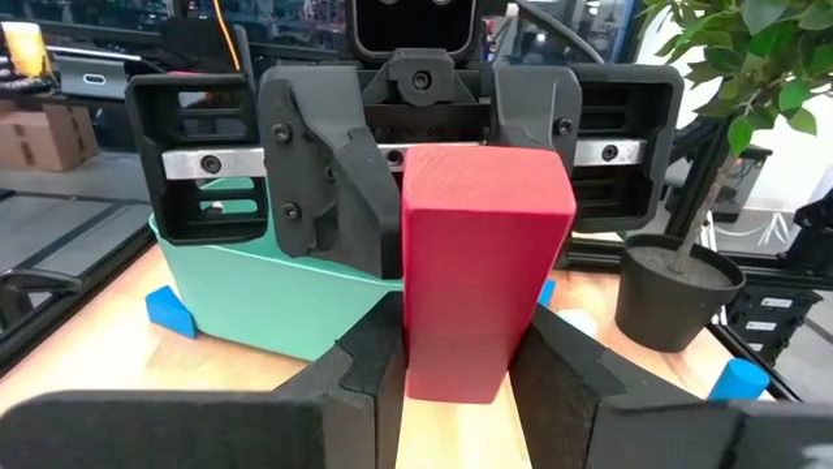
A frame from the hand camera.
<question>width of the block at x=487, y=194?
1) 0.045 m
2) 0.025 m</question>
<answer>2</answer>
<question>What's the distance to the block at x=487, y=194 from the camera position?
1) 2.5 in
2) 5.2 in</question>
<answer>1</answer>
